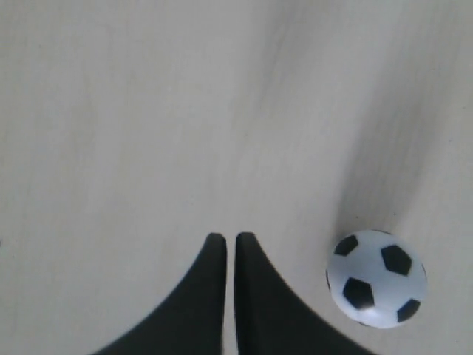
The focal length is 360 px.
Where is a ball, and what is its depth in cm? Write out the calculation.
Pixel: (377, 276)
Opposite edges: (344, 313), (406, 245)
Size in the image = √((406 − 344)² + (313 − 245)²) = 92 px
Real size ≈ 3.3 cm
Distance from the camera = focal length × real size / size in the image = 360 × 3.3 / 92 = 12.9 cm
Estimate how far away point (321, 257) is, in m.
0.156
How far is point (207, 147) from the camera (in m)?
0.147
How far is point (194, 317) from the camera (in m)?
0.070
